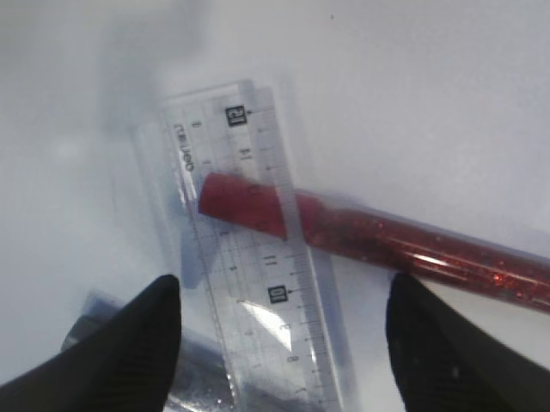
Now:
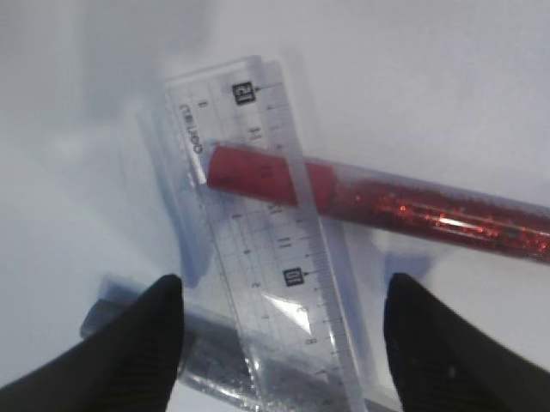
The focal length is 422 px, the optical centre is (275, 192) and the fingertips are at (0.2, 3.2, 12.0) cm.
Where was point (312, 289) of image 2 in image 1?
[296, 307]
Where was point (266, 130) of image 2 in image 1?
[256, 152]
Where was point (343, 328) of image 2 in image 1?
[324, 346]
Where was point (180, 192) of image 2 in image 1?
[170, 207]
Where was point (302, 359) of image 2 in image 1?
[283, 376]
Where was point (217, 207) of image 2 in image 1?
[206, 223]
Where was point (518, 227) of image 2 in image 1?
[489, 267]
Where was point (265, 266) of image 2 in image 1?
[250, 284]
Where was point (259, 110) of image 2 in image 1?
[250, 132]
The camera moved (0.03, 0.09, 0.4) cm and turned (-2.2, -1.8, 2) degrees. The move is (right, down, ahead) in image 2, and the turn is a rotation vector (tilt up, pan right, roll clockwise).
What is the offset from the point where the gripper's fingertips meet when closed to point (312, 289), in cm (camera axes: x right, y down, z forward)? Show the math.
In image 1: (296, 307)
Lens distortion: small
Without the rotation = (296, 307) rotated by (2.2, 1.8, -2) degrees = (313, 289)
Shift in x = 313 − 312 = 1 px, too small to triangulate
Depth ≈ 11.9 cm
Right of the camera = (x − centre x) × depth ÷ focal length = (312 − 275) × 11.9 ÷ 422 = 1.0 cm
Down from the camera = (y − centre y) × depth ÷ focal length = (289 − 192) × 11.9 ÷ 422 = 2.7 cm
From the fingertips = (right, down, depth) − fingertips = (1.0, 2.7, 11.9) − (0.2, 3.2, 12.0) = (0.8, -0.5, -0.1) cm
Between the fingers? yes
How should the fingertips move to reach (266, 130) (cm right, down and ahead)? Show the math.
In image 1: (256, 152)
Lens distortion: small
Without the rotation = (256, 152) rotated by (2.2, 1.8, -2) degrees = (268, 136)
Shift in y = 136 − 130 = 6 px, too small to triangulate
Depth ≈ 10.6 cm
Right of the camera = (x − centre x) × depth ÷ focal length = (266 − 275) × 10.6 ÷ 422 = -0.2 cm
Down from the camera = (y − centre y) × depth ÷ focal length = (130 − 192) × 10.6 ÷ 422 = -1.6 cm
From the fingertips = (right, down, depth) − fingertips = (-0.2, -1.6, 10.6) − (0.2, 3.2, 12.0) = (-0.4, -4.8, -1.4) cm
Between the fingers? no
